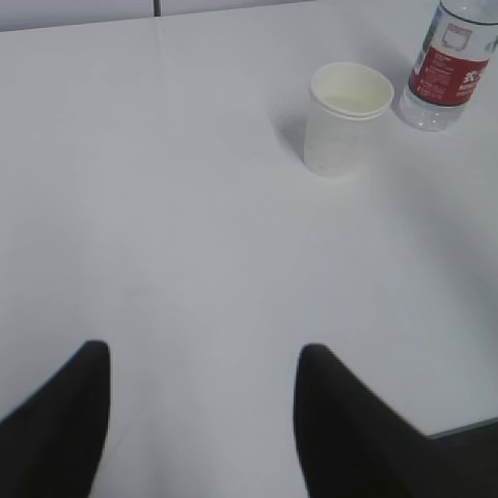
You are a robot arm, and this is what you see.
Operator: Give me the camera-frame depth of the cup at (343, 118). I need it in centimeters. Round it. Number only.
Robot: 42
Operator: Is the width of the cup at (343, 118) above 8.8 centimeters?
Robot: no
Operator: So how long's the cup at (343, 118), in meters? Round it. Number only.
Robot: 0.10
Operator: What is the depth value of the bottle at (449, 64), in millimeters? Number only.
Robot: 474
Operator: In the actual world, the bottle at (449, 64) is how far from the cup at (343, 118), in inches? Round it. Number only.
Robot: 5
